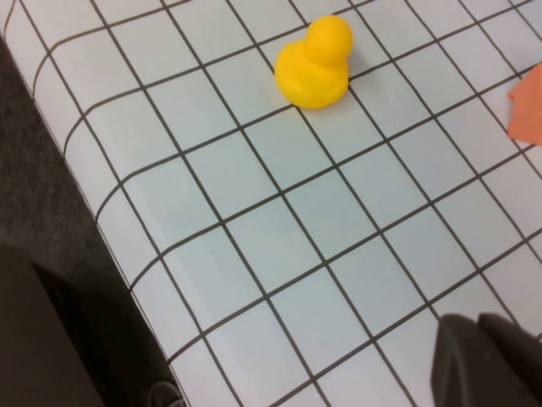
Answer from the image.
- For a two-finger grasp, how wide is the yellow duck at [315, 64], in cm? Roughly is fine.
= 4
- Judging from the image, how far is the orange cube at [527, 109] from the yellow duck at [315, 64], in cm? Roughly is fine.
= 13
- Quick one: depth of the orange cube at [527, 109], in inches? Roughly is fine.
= 12
